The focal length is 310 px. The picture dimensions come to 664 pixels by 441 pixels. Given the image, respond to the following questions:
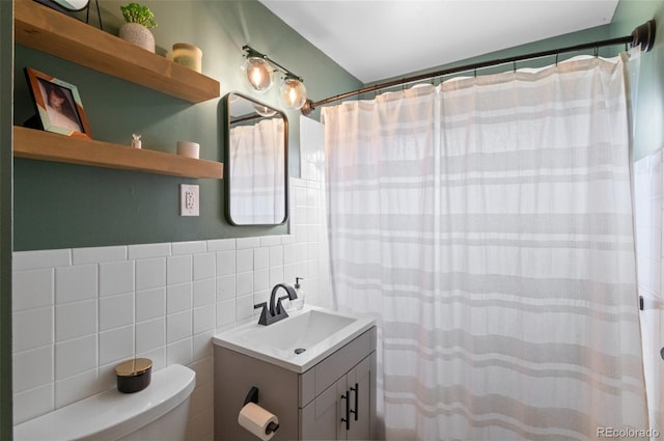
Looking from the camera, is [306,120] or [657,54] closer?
[657,54]

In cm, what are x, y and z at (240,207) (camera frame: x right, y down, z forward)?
(-46, -7, 154)

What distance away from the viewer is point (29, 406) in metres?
0.88

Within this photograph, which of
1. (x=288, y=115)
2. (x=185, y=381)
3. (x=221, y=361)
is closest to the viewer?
(x=185, y=381)

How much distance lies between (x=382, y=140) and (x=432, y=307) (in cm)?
100

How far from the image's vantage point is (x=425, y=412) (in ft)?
5.66

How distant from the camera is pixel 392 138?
181 centimetres

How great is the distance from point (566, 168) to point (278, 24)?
1.71 metres

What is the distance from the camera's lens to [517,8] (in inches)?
69.5

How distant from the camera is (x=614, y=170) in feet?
4.38

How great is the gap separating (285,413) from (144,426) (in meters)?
0.47

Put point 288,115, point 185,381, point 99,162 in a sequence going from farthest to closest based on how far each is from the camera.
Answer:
point 288,115
point 185,381
point 99,162

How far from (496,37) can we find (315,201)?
1628mm

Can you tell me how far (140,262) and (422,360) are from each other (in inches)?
59.2

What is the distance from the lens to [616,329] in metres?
1.33

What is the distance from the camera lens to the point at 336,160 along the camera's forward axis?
1992 millimetres

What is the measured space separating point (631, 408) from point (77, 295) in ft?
7.14

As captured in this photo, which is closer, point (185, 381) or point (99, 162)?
point (99, 162)

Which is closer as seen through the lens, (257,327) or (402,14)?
(257,327)

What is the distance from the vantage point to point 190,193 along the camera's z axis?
51.7 inches

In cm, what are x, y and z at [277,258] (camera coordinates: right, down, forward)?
(-31, 22, 176)

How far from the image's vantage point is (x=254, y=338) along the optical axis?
143 centimetres

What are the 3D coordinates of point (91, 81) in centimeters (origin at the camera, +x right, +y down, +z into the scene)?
(-80, -46, 103)
